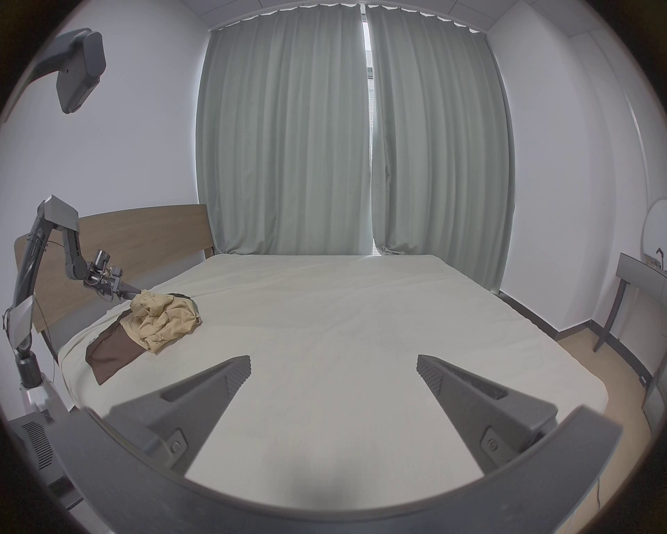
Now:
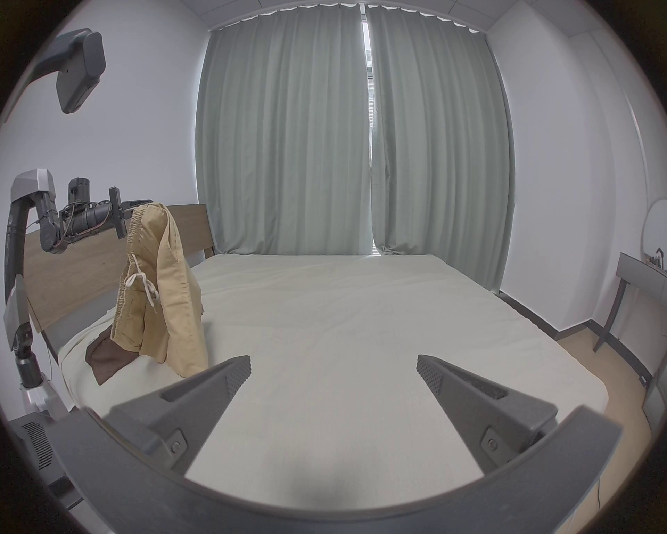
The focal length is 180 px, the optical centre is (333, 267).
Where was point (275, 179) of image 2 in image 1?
[275, 179]
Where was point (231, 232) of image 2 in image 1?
[231, 232]
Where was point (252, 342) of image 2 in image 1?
[252, 343]
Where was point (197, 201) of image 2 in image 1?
[197, 201]
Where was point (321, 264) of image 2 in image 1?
[321, 264]
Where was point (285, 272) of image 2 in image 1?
[285, 272]
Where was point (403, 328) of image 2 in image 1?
[403, 328]
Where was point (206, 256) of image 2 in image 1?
[206, 255]
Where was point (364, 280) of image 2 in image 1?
[364, 280]
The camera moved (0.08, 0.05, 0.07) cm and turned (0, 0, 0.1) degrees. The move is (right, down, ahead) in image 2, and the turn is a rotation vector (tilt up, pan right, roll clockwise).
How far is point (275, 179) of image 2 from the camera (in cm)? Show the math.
In image 1: (275, 179)
Lens distortion: too large to triangulate
Depth ≈ 131.9 cm
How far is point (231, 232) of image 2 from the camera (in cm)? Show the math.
In image 1: (231, 232)
Lens distortion: too large to triangulate
Depth ≈ 145.6 cm
